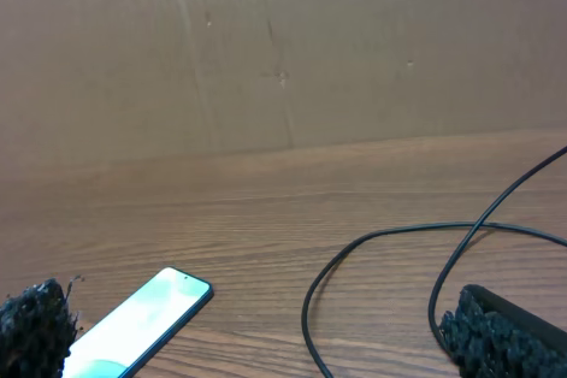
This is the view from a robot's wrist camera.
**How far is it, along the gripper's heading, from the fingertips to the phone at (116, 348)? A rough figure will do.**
16 cm

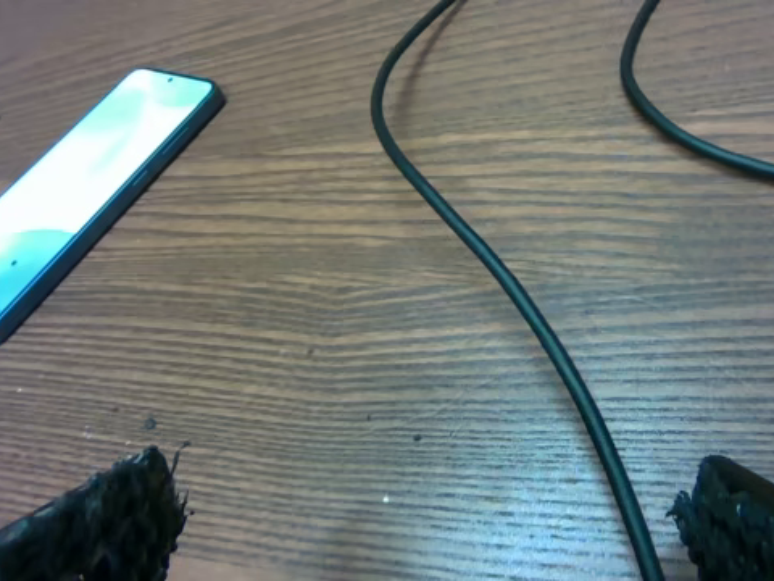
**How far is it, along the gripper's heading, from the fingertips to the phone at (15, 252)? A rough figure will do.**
14 cm

